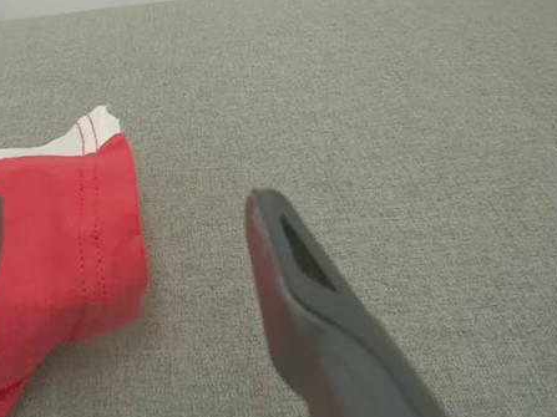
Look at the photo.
the spot at pixel (x=163, y=224) depth (from camera): 24.2cm
the spot at pixel (x=195, y=91)-the spot at pixel (x=305, y=304) closer to camera: The spot at pixel (x=305, y=304)
the spot at pixel (x=226, y=252) depth from viewpoint: 23.4cm
lens-to-spot at pixel (x=477, y=313) distance: 22.1cm
farther item, the spot at pixel (x=506, y=162) vs the spot at pixel (x=555, y=77): The spot at pixel (x=555, y=77)
dist the spot at pixel (x=195, y=91) to the spot at pixel (x=163, y=224): 10.6cm
the spot at pixel (x=555, y=77)–the spot at pixel (x=305, y=304) distance: 30.0cm
